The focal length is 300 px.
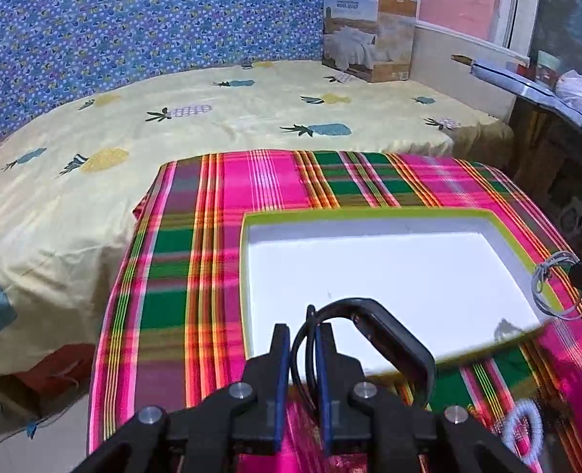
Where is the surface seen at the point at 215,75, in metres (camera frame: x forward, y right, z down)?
(1.118, -0.328, -0.696)

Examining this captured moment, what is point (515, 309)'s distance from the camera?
0.726 ft

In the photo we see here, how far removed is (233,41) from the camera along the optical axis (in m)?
1.162

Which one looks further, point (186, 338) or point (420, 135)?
point (420, 135)

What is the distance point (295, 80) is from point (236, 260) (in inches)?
42.69

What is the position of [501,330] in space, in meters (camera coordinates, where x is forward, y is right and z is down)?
(0.205, 0.187, 0.080)

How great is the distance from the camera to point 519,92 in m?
0.444

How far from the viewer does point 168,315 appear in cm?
20.7

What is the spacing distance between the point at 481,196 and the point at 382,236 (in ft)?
0.716

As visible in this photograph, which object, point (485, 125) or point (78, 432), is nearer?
point (78, 432)

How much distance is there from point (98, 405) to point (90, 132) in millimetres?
818

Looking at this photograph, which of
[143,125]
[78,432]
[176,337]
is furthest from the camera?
[143,125]

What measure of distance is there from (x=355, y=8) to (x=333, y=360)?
60.19 inches

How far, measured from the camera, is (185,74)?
1094mm

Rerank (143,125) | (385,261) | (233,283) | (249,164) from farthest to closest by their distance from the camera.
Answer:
(143,125) → (249,164) → (385,261) → (233,283)

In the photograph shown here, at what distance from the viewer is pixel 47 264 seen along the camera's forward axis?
0.335 m

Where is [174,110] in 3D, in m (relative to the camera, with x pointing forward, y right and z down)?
(0.798, -0.354, -0.388)

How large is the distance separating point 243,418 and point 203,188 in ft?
1.000

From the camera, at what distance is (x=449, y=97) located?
1.190 m

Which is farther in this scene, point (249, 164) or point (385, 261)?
point (249, 164)

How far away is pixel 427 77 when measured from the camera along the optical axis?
1266 millimetres

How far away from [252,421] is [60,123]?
114.8 cm

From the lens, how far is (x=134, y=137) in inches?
25.19
